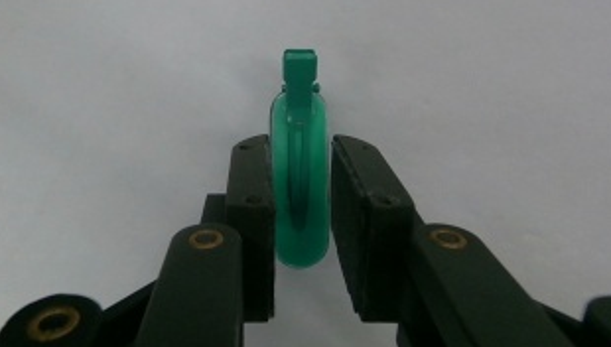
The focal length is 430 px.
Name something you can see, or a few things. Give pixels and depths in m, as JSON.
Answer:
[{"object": "white sheet", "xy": [491, 32], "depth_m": 0.123}]

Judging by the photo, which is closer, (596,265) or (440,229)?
(440,229)

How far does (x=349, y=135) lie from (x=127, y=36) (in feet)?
0.247

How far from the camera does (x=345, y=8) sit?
124 millimetres

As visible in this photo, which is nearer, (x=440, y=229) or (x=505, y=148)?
(x=440, y=229)

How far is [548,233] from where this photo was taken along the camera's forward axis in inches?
4.95

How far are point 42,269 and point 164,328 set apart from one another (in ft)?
0.348

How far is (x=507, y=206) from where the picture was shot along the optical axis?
0.126 meters

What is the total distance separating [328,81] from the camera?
126 mm

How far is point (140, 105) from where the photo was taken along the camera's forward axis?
0.422 feet

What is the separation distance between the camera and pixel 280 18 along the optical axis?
0.125 m

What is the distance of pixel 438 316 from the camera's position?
6.4 centimetres

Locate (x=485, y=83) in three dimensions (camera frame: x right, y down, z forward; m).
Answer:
(0.050, -0.025, 0.124)

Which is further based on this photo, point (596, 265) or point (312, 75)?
point (596, 265)

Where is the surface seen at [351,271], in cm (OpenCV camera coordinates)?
(0.9, 1.9, 8.6)

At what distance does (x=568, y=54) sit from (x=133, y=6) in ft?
0.418

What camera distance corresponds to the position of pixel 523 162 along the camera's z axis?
0.410 ft

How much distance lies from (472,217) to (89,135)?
11.8 cm
